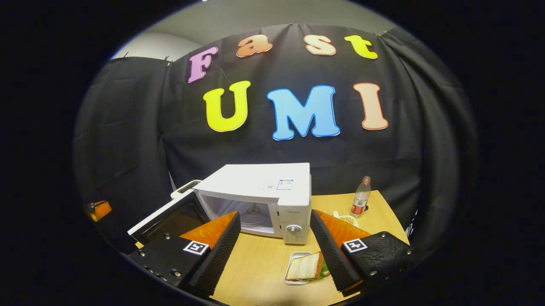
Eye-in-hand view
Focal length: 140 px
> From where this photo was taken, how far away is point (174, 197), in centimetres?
47.7
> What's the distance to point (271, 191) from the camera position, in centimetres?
39.0
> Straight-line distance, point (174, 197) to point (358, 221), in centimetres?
81.1
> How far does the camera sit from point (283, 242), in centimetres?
40.9
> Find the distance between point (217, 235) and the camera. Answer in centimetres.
8.9
